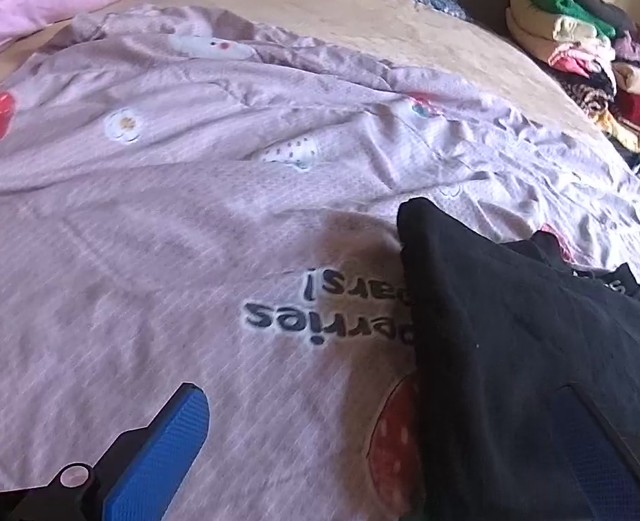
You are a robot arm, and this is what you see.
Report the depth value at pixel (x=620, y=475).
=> 0.063 meters
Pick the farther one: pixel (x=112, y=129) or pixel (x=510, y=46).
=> pixel (x=510, y=46)
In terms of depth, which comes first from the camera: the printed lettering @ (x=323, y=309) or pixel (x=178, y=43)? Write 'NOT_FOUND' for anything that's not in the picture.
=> the printed lettering @ (x=323, y=309)
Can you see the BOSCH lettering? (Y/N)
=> N
